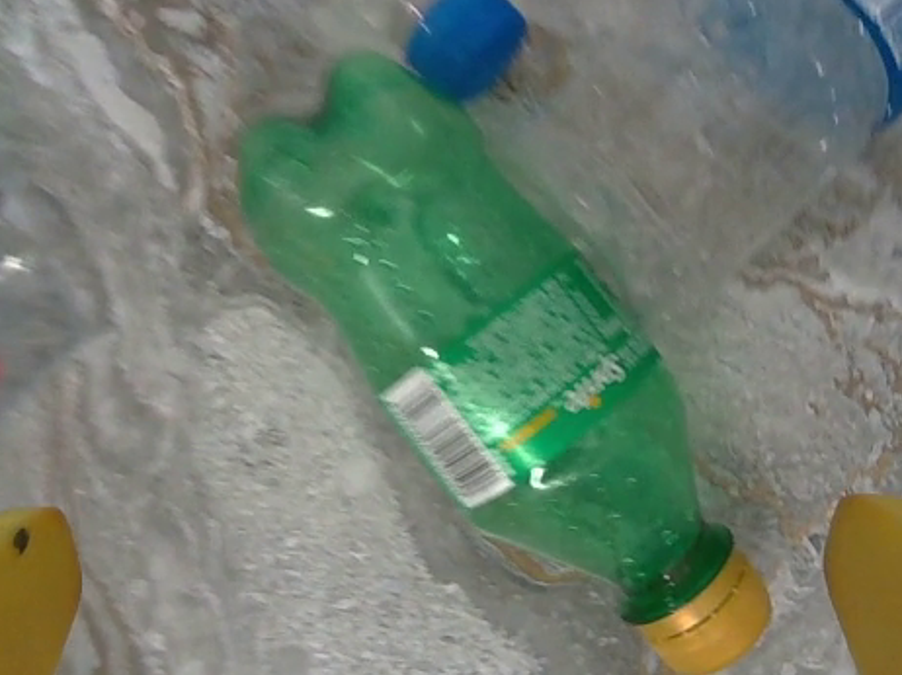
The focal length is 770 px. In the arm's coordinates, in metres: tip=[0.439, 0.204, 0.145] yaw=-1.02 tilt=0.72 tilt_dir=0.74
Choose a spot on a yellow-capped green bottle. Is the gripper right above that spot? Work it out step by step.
Yellow-capped green bottle: pixel (500, 348)
Spot straight below the gripper: (505, 502)
Gap right in the picture ≈ 0.000 m
Gap up in the picture ≈ 0.031 m
Picture right, in the arm's axes = (cos(yaw), sin(yaw)) = (cos(-1.02), sin(-1.02)) = (0.523, -0.852)
Picture up, in the arm's axes = (-sin(yaw), cos(yaw)) = (0.852, 0.523)
Move = gap right * picture right + gap up * picture up = 0.000 * (0.523, -0.852) + 0.031 * (0.852, 0.523) = (0.026, 0.016) m
Target = tip + move = (0.439, 0.204) + (0.026, 0.016) = (0.465, 0.220) m
Distance to move = sqrt(0.026^2 + 0.016^2) = 0.031 m
Lined up (within 0.02 m)? 0.031 >= 0.02, so no
